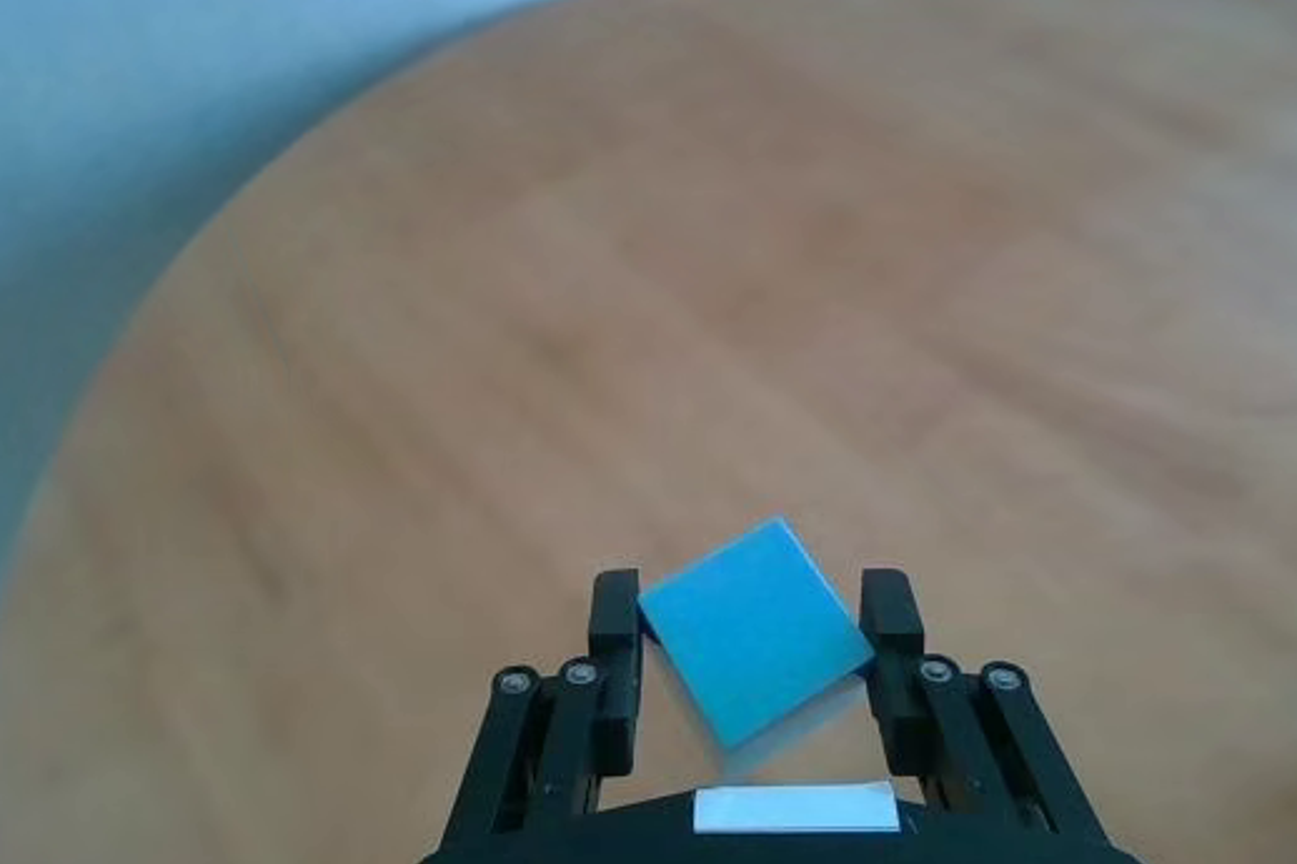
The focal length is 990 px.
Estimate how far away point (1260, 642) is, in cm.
24.2
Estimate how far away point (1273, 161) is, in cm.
36.8
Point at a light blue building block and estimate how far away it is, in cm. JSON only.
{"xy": [749, 622], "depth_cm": 16.8}
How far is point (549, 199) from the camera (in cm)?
36.4
